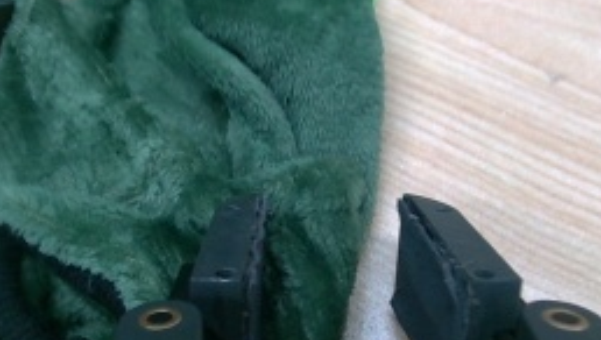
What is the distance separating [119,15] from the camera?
15.1 centimetres

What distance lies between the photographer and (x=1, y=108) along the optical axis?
0.121 meters

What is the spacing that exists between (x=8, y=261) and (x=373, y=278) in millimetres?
76

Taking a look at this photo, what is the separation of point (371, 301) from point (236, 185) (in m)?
0.042

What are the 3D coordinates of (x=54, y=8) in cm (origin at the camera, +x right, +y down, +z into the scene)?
(-6.8, -4.5, 14.2)

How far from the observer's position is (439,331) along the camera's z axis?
7.7 centimetres

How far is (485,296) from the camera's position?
0.068m

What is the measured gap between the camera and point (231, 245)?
77mm

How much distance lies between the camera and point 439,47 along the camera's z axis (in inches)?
5.76

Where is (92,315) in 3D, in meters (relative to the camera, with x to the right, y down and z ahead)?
(-0.039, 0.027, 0.092)

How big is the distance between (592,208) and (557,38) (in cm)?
5.1

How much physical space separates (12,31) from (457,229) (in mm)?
125

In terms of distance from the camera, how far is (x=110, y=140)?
0.114m

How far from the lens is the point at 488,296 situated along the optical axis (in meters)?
0.069

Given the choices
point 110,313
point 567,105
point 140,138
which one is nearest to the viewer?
point 110,313

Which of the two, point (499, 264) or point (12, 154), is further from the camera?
point (12, 154)

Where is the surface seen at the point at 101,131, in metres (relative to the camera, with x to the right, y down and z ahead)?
(-0.046, -0.009, 0.116)

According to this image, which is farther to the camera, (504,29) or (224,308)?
(504,29)

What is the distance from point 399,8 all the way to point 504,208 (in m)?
0.070

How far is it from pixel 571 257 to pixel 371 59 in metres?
0.063

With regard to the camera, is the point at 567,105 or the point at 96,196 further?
the point at 567,105

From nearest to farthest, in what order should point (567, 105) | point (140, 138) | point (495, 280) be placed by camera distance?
point (495, 280) → point (140, 138) → point (567, 105)

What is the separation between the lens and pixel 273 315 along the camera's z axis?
8.4 cm
